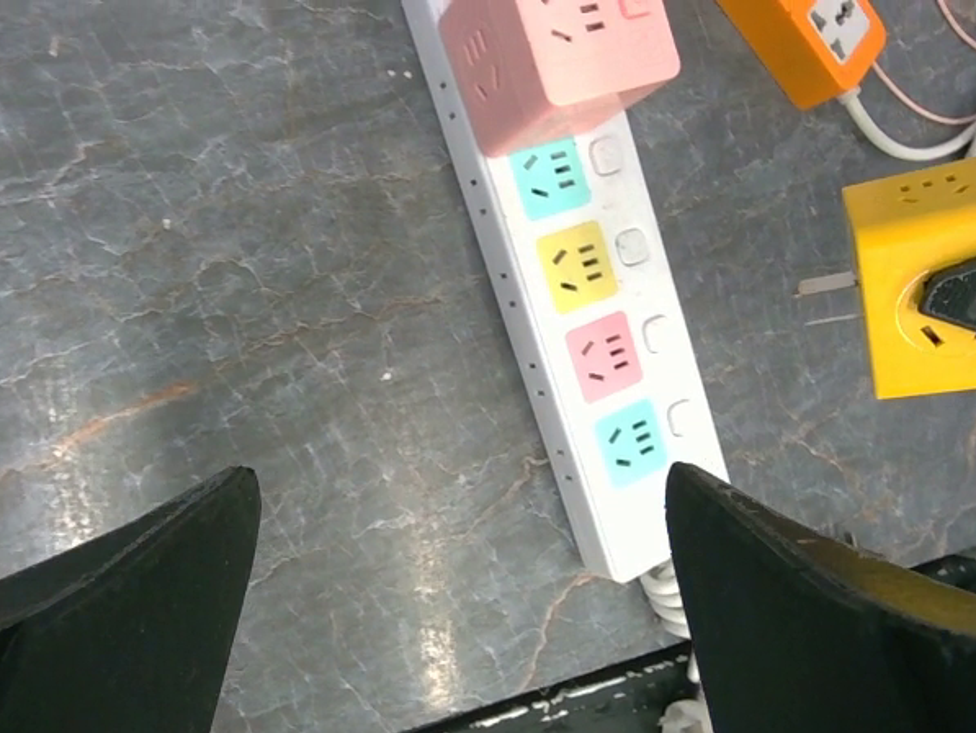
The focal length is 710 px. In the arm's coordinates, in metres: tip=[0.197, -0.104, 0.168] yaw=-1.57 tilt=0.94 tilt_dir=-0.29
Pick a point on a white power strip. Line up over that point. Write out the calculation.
White power strip: at (561, 211)
Where the gripper would land: (322, 441)
Error right in the picture: about 0.098 m
Error up in the picture: about 0.098 m
Picture right, in the arm's axes = (cos(yaw), sin(yaw)) = (cos(-1.57), sin(-1.57)) = (0.001, -1.000)
Picture up, in the arm's axes = (-sin(yaw), cos(yaw)) = (1.000, 0.001)
Move = error right * picture right + error up * picture up = 0.098 * (0.001, -1.000) + 0.098 * (1.000, 0.001) = (0.098, -0.098) m
Target = tip + move = (0.197, -0.104) + (0.098, -0.098) = (0.295, -0.202) m
Length of the move = sqrt(0.098^2 + (-0.098)^2) = 0.139 m
Lined up before moving (within 0.02 m)? 0.139 >= 0.02, so no
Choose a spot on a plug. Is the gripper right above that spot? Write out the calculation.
Plug: at (816, 40)
Where the gripper would land: (322, 441)
Error right in the picture: about 0.250 m
Error up in the picture: about 0.201 m
Picture right, in the arm's axes = (cos(yaw), sin(yaw)) = (cos(-1.57), sin(-1.57)) = (0.001, -1.000)
Picture up, in the arm's axes = (-sin(yaw), cos(yaw)) = (1.000, 0.001)
Move = error right * picture right + error up * picture up = 0.250 * (0.001, -1.000) + 0.201 * (1.000, 0.001) = (0.201, -0.250) m
Target = tip + move = (0.197, -0.104) + (0.201, -0.250) = (0.398, -0.354) m
Length of the move = sqrt(0.201^2 + (-0.250)^2) = 0.321 m
Lined up (within 0.02 m)? 0.321 >= 0.02, so no
